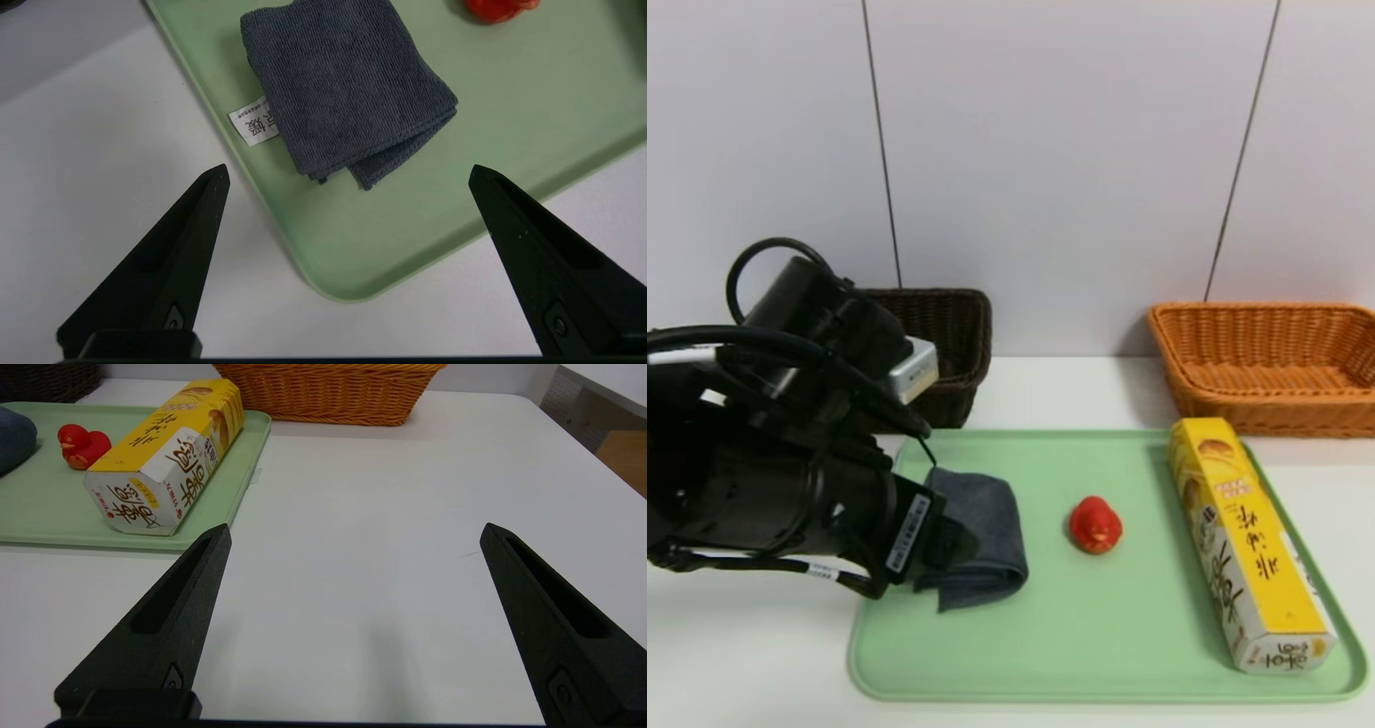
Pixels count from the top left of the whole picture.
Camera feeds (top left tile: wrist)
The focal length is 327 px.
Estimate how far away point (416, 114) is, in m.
0.178
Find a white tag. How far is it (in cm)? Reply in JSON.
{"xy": [255, 122], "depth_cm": 21.3}
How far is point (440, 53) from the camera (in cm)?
21.7
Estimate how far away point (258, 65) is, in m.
0.174
